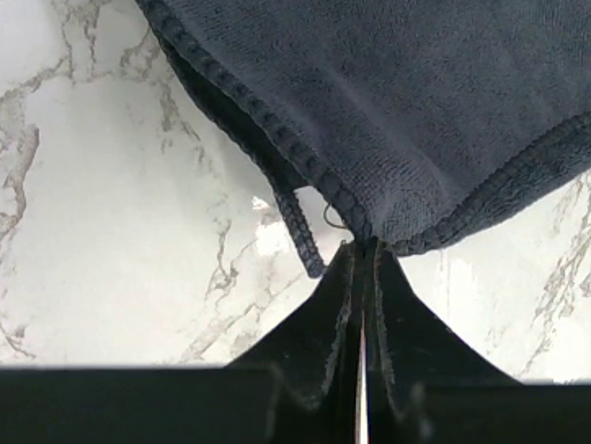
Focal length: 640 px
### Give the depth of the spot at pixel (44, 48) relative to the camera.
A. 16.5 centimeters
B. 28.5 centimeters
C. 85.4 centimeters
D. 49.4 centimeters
A. 16.5 centimeters

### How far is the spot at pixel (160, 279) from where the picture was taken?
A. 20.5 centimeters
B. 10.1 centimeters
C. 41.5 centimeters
A. 20.5 centimeters

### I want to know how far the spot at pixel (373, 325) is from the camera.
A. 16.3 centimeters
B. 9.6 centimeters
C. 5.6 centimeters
B. 9.6 centimeters

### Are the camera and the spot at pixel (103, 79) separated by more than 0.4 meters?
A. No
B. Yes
A. No

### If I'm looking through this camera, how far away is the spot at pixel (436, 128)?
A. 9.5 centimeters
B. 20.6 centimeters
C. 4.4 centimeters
B. 20.6 centimeters

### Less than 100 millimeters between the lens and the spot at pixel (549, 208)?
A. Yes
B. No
B. No

